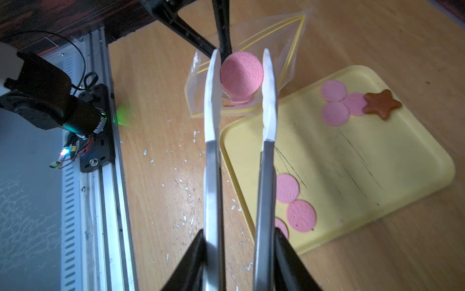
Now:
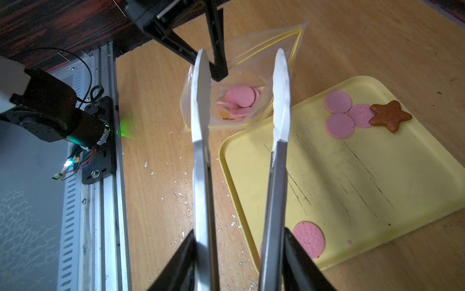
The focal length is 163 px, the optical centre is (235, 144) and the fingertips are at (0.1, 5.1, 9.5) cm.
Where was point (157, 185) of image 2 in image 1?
[157, 172]
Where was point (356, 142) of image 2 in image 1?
[350, 129]
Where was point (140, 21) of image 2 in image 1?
[149, 4]
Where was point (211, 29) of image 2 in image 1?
[217, 13]
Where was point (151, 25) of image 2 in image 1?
[160, 7]
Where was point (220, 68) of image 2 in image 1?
[225, 53]
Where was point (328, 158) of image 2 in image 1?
[323, 144]
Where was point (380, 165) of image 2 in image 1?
[371, 151]
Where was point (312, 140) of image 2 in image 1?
[308, 127]
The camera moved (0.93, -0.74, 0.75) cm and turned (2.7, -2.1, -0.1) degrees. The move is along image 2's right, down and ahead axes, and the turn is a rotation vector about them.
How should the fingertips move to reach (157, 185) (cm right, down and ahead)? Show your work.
Match in image 1: (157, 172)
Lens distortion: small
Without the rotation = (157, 172) rotated by (-2.7, 2.1, 0.1) degrees = (163, 179)
Shift in x = 163 − 157 = 6 px, too small to triangulate
Depth ≈ 30.8 cm
Right of the camera ≈ -14.7 cm
Down from the camera ≈ 7.3 cm
From the fingertips = (right, down, depth) − fingertips = (-14.7, 7.3, 30.8) − (0.1, 5.1, 9.5) = (-14.8, 2.2, 21.3) cm
Between the fingers? no
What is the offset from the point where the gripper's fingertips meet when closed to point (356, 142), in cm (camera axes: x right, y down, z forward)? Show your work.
Match in image 1: (350, 129)
Lens distortion: small
Without the rotation = (350, 129) rotated by (-2.7, 2.1, 0.1) degrees = (359, 137)
Shift in y = 137 − 142 = -5 px, too small to triangulate
Depth ≈ 26.2 cm
Right of the camera ≈ 19.6 cm
Down from the camera ≈ -0.2 cm
From the fingertips = (right, down, depth) − fingertips = (19.6, -0.2, 26.2) − (0.1, 5.1, 9.5) = (19.5, -5.3, 16.7) cm
Between the fingers? no
